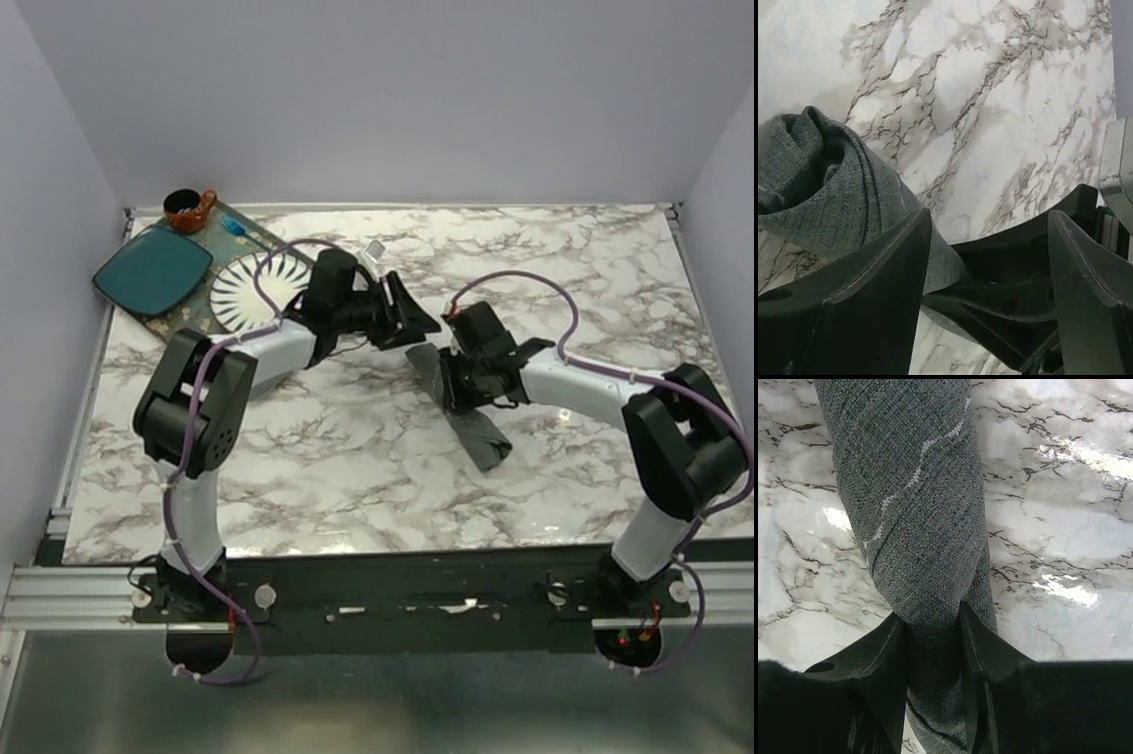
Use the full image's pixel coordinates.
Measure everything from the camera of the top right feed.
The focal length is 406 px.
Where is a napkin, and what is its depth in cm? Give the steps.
Position in the image: (826, 184)
Edges: (799, 245), (862, 140)
Size in pixels = sqrt((862 - 799)^2 + (245 - 140)^2) = 122 px
Actual size ≈ 5.3 cm
Distance = focal length * actual size / size in pixels = 406 * 5.3 / 122 = 17.6 cm
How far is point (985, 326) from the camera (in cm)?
23.2
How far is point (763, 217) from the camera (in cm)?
16.3
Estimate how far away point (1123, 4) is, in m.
0.604
